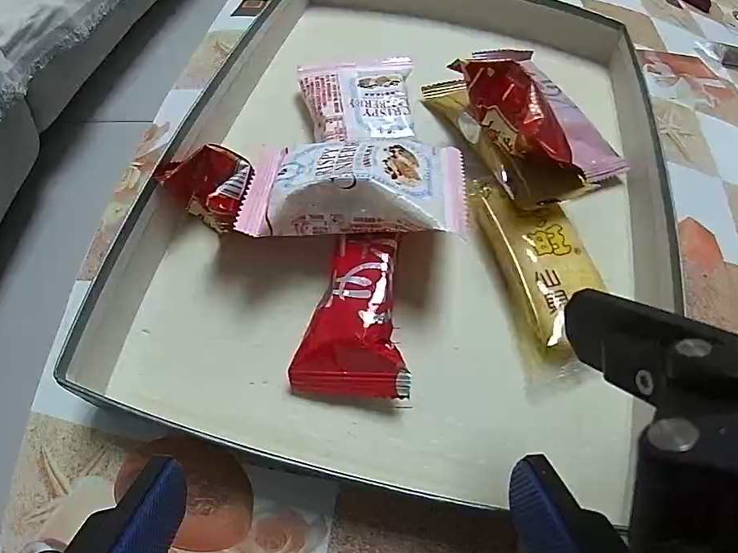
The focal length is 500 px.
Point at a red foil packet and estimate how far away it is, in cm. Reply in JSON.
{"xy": [347, 354], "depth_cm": 16.0}
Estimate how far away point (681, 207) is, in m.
0.212
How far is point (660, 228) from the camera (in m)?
0.176
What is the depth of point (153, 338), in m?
0.183
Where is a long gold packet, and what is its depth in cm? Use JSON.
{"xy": [545, 263], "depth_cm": 17.7}
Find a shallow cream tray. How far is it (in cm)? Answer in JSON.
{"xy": [186, 332], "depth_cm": 18.3}
